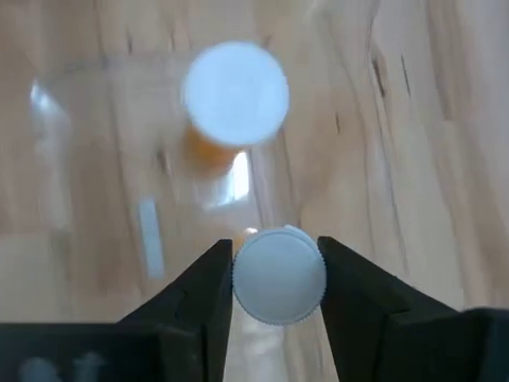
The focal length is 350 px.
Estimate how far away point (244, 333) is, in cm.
21.3
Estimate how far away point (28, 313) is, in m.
0.191
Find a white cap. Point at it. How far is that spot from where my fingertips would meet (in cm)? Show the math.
Where the fingertips would meet: pixel (261, 251), depth ≈ 10.9 cm
White cap: pixel (237, 90), depth ≈ 14.5 cm
Ahead = object depth - fingertip depth = 14.5 - 10.9 = 3.6 cm
Right of the fingertips ≈ -0.7 cm
Down from the fingertips ≈ -6.2 cm
Straight-line distance = √(ahead² + right² + down²) = √(3.6² + (-0.7)² + (-6.2)²) = 7.2 cm
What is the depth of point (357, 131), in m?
0.240
